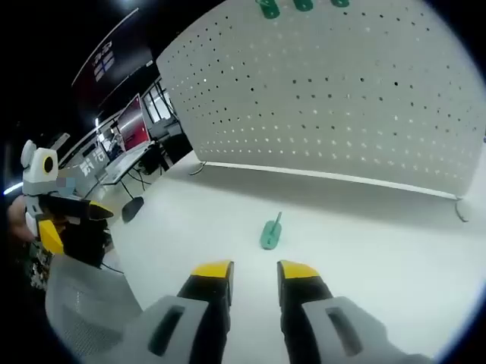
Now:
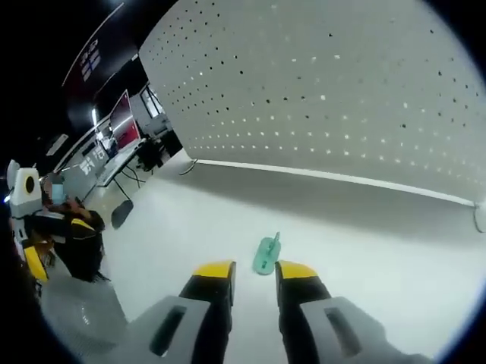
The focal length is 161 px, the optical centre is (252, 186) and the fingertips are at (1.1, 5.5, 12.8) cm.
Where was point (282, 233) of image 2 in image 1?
[282, 216]
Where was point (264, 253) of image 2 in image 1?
[268, 233]
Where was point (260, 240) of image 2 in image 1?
[264, 223]
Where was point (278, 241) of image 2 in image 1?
[279, 222]
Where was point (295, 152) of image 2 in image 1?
[296, 156]
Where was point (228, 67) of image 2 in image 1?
[241, 83]
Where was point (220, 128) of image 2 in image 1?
[230, 135]
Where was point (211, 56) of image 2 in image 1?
[226, 70]
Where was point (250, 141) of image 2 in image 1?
[257, 146]
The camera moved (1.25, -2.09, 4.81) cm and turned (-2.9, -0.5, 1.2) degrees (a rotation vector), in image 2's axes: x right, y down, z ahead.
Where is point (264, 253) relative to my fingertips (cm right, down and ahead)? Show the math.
Same point in image 1: (268, 233)
Lens distortion: too large to triangulate
Estimated depth: about 17.2 cm
Right of the camera: about 1.3 cm
Down from the camera: about 7.7 cm
Offset = (right, down, depth) - fingertips = (1.3, 7.7, 17.2) - (1.1, 5.5, 12.8) = (0.2, 2.2, 4.4) cm
Would the fingertips close on that exact spot? no
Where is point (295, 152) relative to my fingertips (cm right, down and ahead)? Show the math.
Same point in image 1: (296, 156)
Lens distortion: small
Corrected for the turn = (296, 156) rotated by (2.9, 0.5, -1.2) degrees = (297, 146)
Disparity in y = 146 - 152 = -6 px, too small to triangulate
Estimated depth: about 23.8 cm
Right of the camera: about 6.5 cm
Down from the camera: about -5.2 cm
Offset = (right, down, depth) - fingertips = (6.5, -5.2, 23.8) - (1.1, 5.5, 12.8) = (5.4, -10.7, 11.0) cm
Would the fingertips close on that exact spot? no
